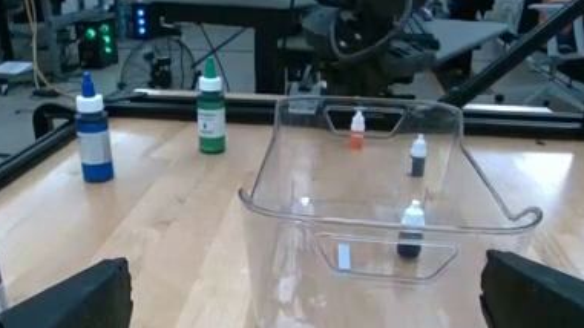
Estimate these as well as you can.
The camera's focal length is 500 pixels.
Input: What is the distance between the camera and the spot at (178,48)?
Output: Roughly 3.371 meters.
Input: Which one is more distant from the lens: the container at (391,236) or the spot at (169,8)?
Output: The spot at (169,8).
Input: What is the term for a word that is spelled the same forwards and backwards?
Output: A palindrome
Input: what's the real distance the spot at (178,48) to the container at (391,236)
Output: Roughly 3.333 meters.
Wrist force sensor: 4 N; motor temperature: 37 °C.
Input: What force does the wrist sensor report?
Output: The wrist force sensor reports 4 N.
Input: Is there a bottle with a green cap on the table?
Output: Yes, a bottle with a green cap is standing on the table.
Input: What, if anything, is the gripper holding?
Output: The gripper does not appear to be holding anything.
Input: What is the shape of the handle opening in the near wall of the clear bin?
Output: A trapezoid with rounded corners
